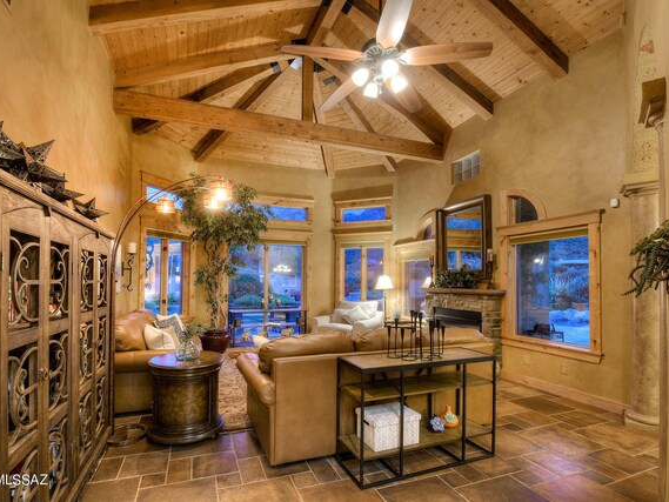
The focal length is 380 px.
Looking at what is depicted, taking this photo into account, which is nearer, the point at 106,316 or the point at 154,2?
the point at 106,316

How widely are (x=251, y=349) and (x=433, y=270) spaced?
393 centimetres

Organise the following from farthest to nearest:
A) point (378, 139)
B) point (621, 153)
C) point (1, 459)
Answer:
point (378, 139), point (621, 153), point (1, 459)

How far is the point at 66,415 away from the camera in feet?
6.91

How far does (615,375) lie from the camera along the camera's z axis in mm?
4286

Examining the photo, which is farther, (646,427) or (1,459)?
(646,427)

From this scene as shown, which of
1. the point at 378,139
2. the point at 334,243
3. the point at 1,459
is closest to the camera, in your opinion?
the point at 1,459

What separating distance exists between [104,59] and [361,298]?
6585 mm

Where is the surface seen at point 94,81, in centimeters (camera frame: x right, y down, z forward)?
(-268, -189, 410)

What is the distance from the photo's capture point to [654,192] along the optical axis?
3748 mm

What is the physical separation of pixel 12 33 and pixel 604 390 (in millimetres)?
6331

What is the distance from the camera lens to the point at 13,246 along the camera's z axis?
1.71m

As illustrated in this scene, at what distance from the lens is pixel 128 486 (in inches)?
103

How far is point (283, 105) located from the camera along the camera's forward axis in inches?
295

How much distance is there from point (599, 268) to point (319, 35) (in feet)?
16.1

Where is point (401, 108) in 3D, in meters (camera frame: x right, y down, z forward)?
(1.26, -2.68, 7.11)

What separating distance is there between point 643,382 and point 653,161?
7.18ft

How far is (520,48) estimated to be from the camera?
196 inches

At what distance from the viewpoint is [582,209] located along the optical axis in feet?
15.3

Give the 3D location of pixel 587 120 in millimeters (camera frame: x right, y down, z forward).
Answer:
(3040, -1572, 4616)

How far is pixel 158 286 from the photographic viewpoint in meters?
7.08

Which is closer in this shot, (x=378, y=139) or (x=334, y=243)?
(x=378, y=139)

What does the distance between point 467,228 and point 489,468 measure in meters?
4.24
